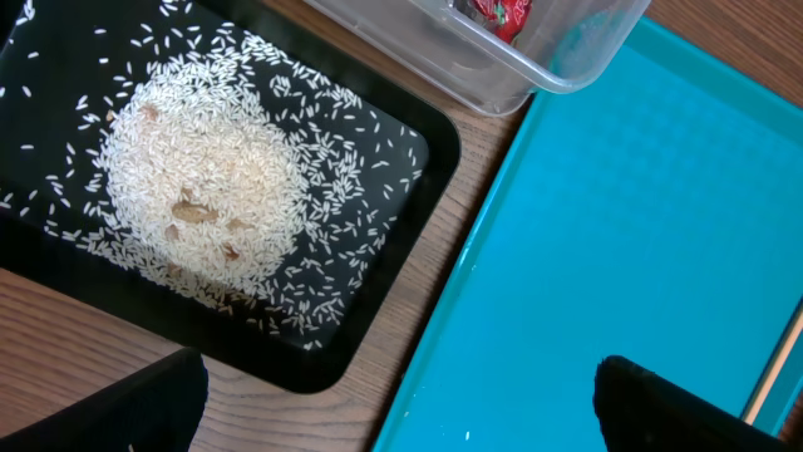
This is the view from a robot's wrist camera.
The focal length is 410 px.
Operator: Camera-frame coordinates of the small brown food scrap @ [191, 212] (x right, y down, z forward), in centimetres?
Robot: (-13.2, -0.9, 25.2)
